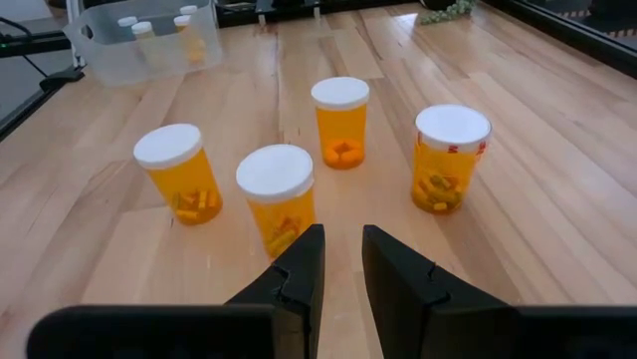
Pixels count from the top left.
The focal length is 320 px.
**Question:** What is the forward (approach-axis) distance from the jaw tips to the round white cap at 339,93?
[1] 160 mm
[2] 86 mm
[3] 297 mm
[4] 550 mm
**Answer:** [1]

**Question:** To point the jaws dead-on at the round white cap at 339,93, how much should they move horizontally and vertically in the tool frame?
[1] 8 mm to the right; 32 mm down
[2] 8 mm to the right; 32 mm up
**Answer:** [2]

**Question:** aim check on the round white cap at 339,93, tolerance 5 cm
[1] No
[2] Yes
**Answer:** [2]

